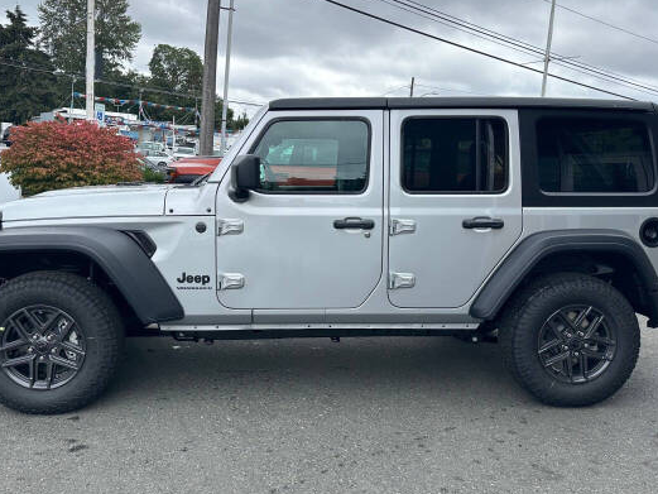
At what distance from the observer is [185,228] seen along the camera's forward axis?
3.47m

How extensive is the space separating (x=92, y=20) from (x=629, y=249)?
49.8 feet

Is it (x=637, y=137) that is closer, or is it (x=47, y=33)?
(x=637, y=137)

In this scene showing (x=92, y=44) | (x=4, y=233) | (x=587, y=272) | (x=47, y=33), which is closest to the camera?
(x=4, y=233)

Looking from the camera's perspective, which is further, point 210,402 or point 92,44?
point 92,44

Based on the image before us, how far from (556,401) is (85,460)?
2810mm

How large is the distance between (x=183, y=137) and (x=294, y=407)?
58.1 meters

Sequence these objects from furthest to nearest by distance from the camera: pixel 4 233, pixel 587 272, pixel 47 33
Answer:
1. pixel 47 33
2. pixel 587 272
3. pixel 4 233

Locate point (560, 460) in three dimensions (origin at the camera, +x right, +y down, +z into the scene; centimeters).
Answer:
(123, 114, 316)

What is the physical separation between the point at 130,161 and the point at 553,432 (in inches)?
333

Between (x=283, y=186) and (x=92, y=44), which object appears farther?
(x=92, y=44)

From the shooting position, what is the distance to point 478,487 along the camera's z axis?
2880 mm

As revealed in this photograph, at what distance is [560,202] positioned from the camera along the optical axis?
373 cm

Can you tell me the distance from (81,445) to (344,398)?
1619mm

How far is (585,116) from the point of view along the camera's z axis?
3.76m

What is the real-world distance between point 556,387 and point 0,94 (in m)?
82.1

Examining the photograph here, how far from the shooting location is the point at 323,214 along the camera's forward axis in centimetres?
352

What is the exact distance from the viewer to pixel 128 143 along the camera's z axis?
10.2 m

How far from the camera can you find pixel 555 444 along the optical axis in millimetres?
3353

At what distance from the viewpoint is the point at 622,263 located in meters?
3.86

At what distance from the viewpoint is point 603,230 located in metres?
3.72

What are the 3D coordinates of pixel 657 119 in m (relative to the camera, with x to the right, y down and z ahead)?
(2.14, -0.83, 3.84)

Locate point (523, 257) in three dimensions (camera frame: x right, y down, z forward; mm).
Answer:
(1185, 61, 3590)
